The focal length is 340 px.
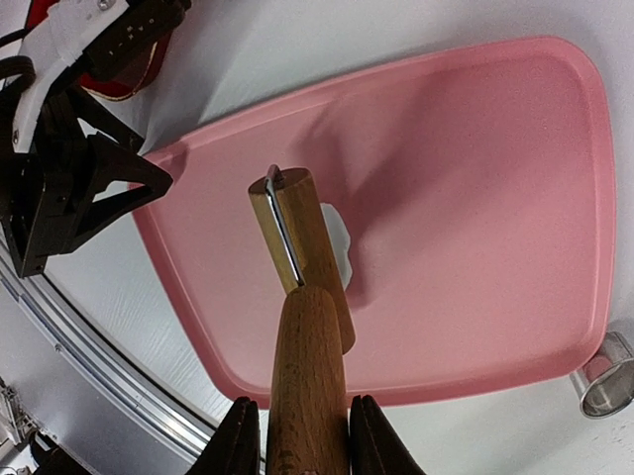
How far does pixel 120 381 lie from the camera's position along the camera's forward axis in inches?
12.49

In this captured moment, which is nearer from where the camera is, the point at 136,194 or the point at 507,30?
the point at 507,30

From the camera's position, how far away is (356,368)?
238mm

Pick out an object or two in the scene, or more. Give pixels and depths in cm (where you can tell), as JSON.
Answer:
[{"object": "pink board", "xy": [476, 198], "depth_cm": 17.5}, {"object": "wooden roller", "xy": [297, 246], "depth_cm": 14.8}, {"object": "dough", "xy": [341, 246]}]

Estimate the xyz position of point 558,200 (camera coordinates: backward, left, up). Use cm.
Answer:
(-16.1, -14.4, 2.2)

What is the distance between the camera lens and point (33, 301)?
0.32 m

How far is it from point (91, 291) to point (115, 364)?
0.278ft

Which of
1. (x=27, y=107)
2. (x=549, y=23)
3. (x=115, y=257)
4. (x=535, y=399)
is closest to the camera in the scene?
(x=27, y=107)

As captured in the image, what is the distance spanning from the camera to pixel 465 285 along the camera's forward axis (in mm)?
195

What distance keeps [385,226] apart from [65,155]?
16.9cm

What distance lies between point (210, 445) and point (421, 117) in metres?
0.17

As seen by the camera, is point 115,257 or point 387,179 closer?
point 387,179

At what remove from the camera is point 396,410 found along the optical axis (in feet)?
0.81

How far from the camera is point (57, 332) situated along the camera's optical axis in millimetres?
319

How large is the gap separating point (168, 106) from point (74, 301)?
9.82 inches

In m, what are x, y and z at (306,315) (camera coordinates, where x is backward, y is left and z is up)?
(-0.125, 0.001, -0.029)

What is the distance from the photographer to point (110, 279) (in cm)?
27.5

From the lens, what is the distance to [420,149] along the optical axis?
0.17 metres
